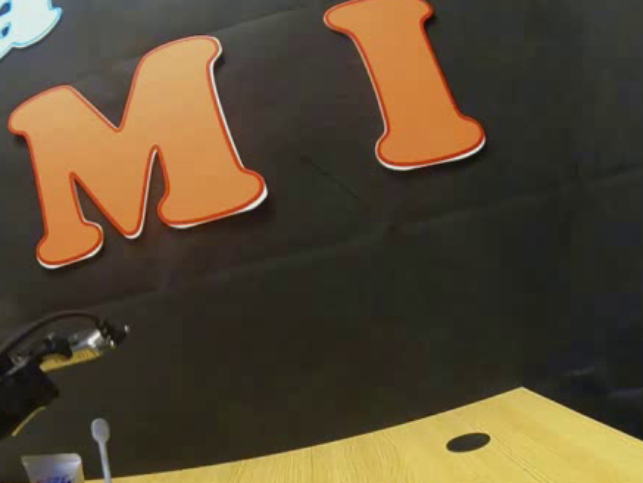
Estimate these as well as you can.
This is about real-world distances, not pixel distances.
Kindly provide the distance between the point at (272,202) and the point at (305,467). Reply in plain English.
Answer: Straight-line distance, the point at (272,202) to the point at (305,467): 0.372 metres.
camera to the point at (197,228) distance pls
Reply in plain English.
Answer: The point at (197,228) lies at roughly 0.608 metres from the camera.
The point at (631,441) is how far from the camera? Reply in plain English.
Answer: In this image, the depth of the point at (631,441) is roughly 0.319 metres.
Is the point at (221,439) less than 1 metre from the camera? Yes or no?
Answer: yes
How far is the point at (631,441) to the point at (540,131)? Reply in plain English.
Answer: As the crow flies, the point at (631,441) to the point at (540,131) is 0.431 metres.
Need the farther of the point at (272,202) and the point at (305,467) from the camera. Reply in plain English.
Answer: Checking the point at (272,202) against the point at (305,467), the farther from the camera turns out to be the point at (272,202).
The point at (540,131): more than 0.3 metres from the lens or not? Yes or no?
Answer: yes
